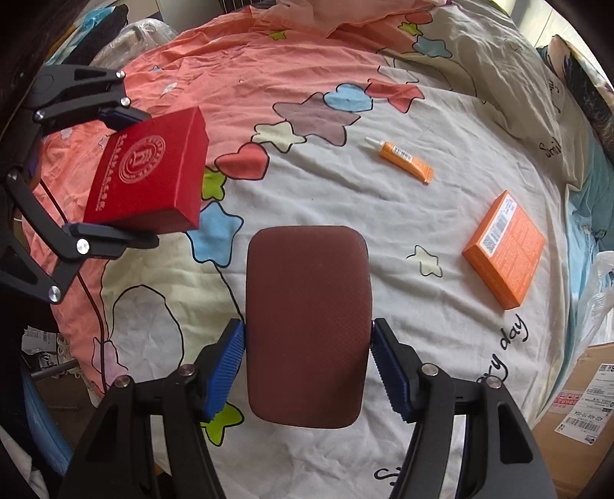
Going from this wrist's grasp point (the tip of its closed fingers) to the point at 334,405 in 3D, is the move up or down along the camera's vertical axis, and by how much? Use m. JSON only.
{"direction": "down", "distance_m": 0.032}

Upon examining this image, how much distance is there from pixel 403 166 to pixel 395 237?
0.073 metres

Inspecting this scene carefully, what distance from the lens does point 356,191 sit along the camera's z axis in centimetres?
19.1

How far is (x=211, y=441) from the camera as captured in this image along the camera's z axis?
0.137 meters

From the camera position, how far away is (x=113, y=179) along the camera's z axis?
88 millimetres

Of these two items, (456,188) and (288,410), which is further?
(456,188)

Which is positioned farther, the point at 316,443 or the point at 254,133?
the point at 254,133

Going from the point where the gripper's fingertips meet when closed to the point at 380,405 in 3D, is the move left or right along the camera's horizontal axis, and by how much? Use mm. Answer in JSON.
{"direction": "right", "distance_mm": 53}

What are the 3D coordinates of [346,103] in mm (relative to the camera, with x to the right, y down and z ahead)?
(44, -181, 222)

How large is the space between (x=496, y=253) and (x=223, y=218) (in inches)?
9.25

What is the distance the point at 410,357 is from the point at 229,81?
1.156ft

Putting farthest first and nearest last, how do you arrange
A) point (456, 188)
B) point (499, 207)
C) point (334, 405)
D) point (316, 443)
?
1. point (456, 188)
2. point (499, 207)
3. point (316, 443)
4. point (334, 405)

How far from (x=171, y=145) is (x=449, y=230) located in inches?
8.55

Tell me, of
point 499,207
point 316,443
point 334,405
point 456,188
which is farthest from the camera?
point 456,188

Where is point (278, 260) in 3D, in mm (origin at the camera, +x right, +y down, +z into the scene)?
(-14, -1, 111)

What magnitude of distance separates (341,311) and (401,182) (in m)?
0.149

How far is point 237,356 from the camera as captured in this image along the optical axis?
0.325 feet

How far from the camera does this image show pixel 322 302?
105 mm

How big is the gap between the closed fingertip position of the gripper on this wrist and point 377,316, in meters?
0.059

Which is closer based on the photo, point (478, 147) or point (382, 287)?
point (382, 287)

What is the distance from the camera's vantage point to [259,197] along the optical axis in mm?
190

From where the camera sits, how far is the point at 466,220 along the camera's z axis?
18.4 centimetres

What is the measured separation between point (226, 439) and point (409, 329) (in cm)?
16.7

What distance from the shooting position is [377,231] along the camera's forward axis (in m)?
0.181

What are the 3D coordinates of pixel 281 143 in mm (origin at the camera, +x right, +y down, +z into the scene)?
(-25, -114, 205)

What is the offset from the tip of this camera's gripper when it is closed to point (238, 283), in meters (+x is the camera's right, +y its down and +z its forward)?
(-0.053, -0.020, 0.043)

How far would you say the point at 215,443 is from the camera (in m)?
0.137
